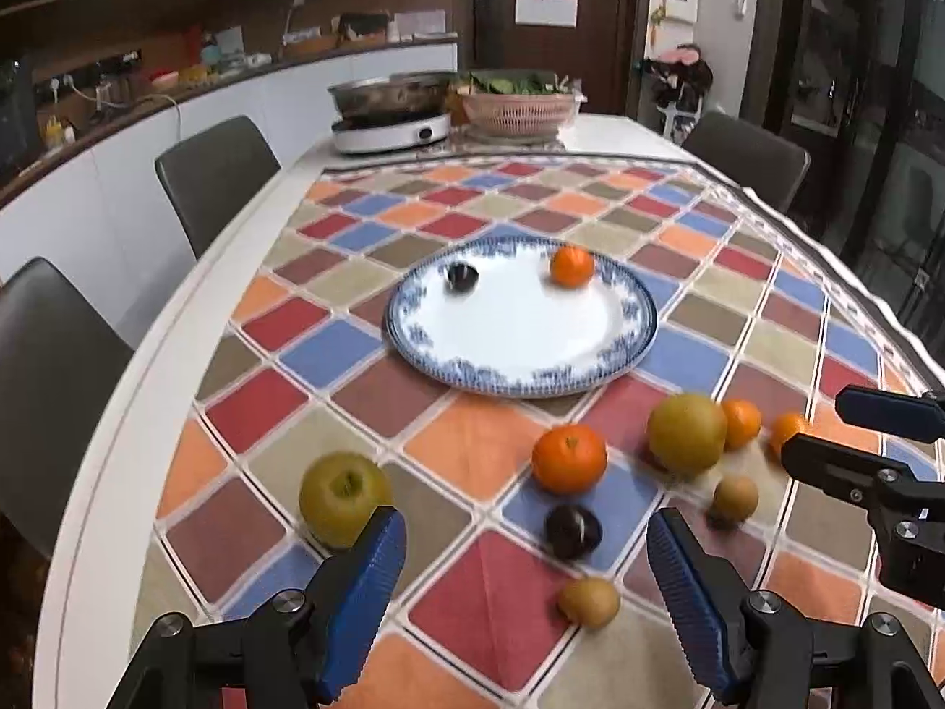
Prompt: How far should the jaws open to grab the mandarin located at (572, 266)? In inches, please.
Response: ~1.6 in.

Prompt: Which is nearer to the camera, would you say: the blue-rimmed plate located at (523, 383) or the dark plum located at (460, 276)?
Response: The blue-rimmed plate.

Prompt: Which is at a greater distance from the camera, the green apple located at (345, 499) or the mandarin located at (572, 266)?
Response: The mandarin.

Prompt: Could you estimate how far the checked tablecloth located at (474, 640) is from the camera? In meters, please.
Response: ~0.186 m.

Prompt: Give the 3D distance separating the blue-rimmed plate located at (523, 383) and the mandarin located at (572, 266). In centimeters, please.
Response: ~14.0 cm.

